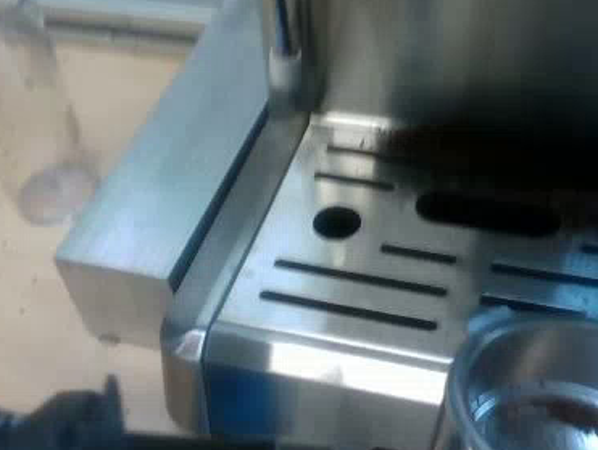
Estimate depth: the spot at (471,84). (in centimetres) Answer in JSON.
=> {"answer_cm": 39.3}
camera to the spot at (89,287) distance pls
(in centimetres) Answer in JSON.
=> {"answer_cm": 40.7}
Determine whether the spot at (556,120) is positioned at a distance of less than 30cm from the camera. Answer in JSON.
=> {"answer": false}
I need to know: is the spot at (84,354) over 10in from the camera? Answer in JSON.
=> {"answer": true}
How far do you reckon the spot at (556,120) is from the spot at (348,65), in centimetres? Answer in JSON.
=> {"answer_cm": 8.8}
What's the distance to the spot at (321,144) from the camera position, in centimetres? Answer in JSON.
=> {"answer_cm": 41.6}
